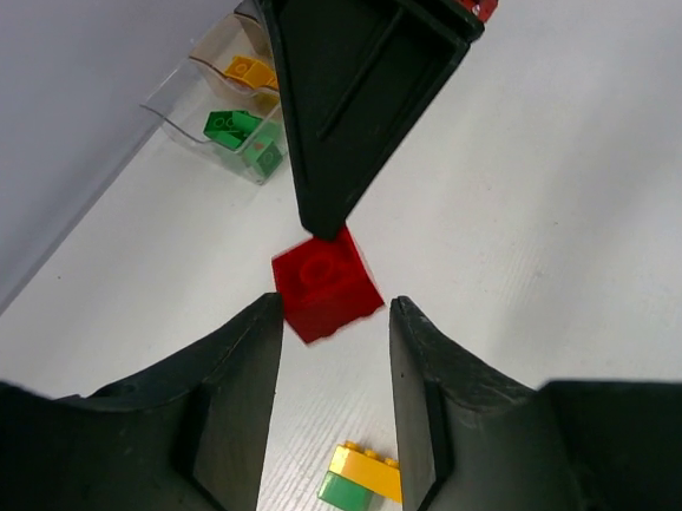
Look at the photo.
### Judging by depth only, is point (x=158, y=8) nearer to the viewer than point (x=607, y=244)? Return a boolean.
false

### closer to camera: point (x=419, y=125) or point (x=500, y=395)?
Should be point (x=500, y=395).

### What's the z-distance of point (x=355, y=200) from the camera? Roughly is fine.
Approximately 16 centimetres.

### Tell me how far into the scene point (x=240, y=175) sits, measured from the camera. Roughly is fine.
Approximately 51 centimetres.

